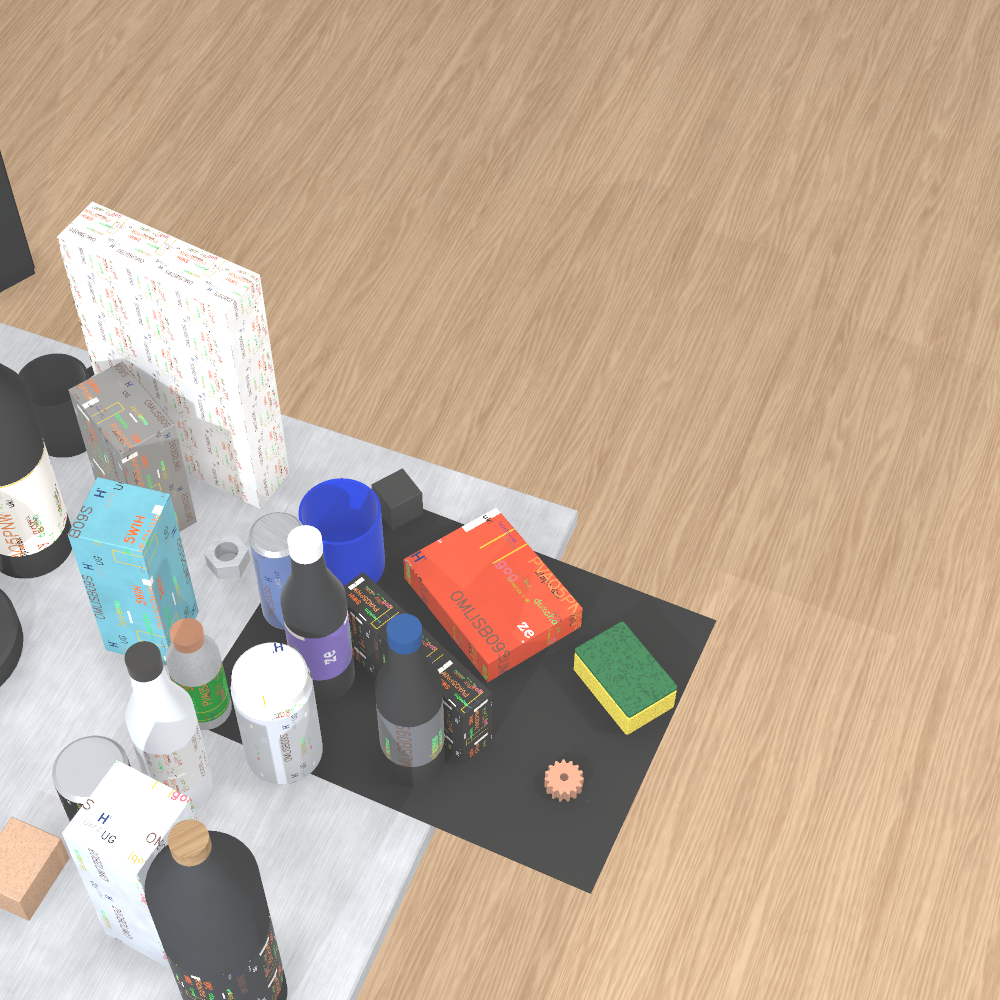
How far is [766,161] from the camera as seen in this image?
3.113 m

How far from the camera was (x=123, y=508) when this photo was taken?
1.607 meters

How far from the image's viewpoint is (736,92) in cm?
322.0

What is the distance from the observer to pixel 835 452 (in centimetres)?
273.0

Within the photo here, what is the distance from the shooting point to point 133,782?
1438 mm

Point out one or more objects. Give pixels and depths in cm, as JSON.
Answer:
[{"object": "box", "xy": [131, 437], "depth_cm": 170.2}]

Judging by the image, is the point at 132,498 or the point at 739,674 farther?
the point at 739,674

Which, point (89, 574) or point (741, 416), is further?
point (741, 416)

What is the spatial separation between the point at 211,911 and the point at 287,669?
0.292 metres

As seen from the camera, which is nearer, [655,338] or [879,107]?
[655,338]

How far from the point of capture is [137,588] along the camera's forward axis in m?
1.634

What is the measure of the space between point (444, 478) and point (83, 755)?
0.515m

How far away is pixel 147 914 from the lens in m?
1.464

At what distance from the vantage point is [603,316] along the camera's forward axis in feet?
9.495

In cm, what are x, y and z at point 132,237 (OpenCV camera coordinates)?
(-34.5, -24.7, 166.3)

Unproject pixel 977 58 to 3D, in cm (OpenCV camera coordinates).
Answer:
(88.4, -81.8, 328.0)

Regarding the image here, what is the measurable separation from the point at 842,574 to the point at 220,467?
3.639ft

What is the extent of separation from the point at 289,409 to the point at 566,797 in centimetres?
126.2
